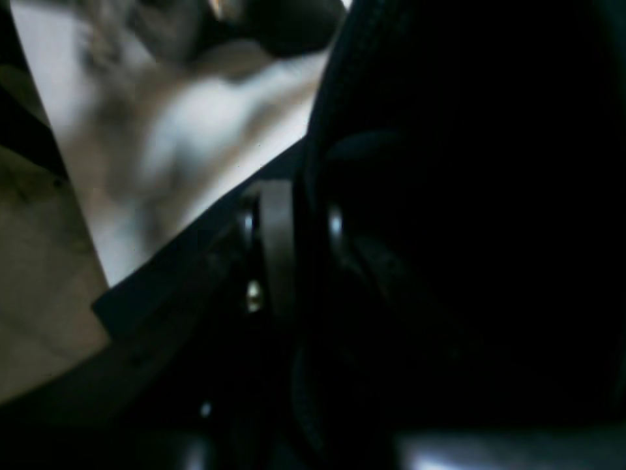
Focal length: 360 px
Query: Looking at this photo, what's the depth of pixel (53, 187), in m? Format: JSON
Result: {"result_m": 1.083}
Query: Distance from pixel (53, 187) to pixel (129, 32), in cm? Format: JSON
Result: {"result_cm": 112.5}
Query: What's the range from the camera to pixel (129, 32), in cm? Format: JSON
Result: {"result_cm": 20.4}
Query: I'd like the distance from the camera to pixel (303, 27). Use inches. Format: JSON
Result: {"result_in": 7.7}
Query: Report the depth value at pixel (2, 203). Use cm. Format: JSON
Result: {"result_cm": 109.2}
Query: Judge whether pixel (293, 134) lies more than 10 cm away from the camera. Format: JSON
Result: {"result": true}
